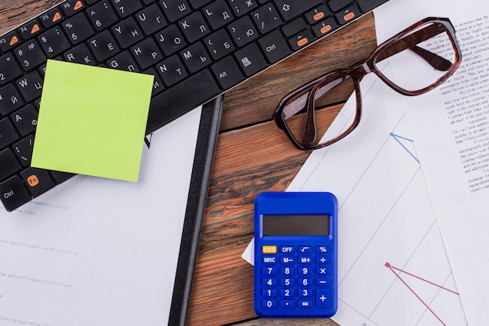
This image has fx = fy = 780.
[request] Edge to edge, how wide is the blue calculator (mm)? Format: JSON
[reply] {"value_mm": 57}
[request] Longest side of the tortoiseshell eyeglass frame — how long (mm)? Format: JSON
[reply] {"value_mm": 142}
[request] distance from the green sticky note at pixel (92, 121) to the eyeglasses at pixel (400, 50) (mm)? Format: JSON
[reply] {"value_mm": 224}
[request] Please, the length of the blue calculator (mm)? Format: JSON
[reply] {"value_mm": 86}
